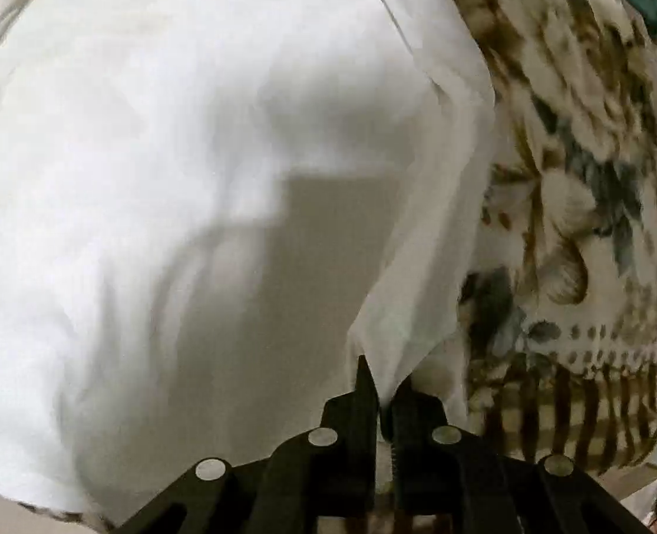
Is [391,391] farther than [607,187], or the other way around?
[607,187]

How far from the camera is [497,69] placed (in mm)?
199

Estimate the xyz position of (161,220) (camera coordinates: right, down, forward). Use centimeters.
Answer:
(-8.0, -2.1, 15.8)

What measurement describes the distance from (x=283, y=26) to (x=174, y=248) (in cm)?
13.2

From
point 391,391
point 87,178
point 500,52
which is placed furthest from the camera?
point 500,52

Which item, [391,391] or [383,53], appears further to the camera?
[383,53]

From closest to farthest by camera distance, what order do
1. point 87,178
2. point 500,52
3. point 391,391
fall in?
point 391,391
point 87,178
point 500,52

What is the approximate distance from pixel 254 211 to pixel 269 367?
0.241ft

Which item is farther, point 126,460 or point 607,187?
point 607,187

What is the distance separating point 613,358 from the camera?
8.32 inches

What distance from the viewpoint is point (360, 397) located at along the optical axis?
9.3 centimetres

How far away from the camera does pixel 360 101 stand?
176mm

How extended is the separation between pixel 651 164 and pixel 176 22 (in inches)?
16.12

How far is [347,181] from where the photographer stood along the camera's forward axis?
0.577 ft

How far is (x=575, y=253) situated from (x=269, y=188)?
0.199 m

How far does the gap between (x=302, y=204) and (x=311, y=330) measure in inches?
2.37

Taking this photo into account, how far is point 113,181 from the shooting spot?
15.2 centimetres

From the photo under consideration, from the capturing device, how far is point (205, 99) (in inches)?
6.38

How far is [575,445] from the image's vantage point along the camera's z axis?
7.79 inches

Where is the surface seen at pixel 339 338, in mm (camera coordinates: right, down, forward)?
(5, 35, 173)

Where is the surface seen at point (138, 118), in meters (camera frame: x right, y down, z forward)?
(-0.100, -0.074, 0.155)

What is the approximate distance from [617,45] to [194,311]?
457 mm

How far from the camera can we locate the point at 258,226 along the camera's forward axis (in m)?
0.167
